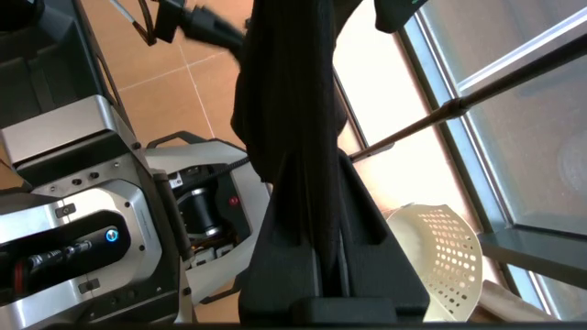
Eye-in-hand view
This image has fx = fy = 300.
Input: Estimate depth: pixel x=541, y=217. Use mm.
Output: Looks like 1144 millimeters.
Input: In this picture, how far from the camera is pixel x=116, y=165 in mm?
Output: 402 millimeters.
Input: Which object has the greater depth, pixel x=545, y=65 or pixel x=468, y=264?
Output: My answer is pixel x=468, y=264.
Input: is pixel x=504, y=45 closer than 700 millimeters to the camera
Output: No
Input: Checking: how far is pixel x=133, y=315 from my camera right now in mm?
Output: The camera is 383 millimeters from pixel x=133, y=315.
